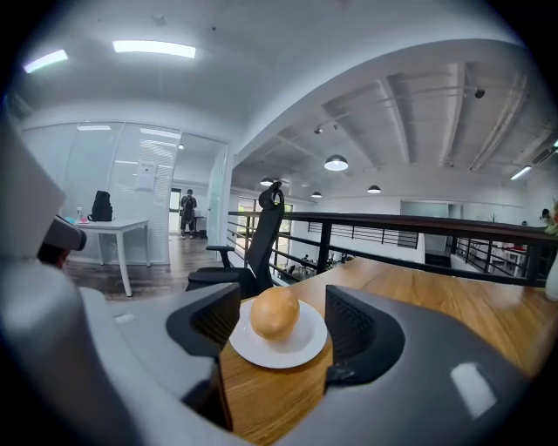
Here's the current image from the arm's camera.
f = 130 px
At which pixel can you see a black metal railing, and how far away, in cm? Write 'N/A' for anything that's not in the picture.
(324, 248), 90 centimetres
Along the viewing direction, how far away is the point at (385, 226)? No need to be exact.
58 centimetres
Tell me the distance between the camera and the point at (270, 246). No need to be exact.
72 centimetres
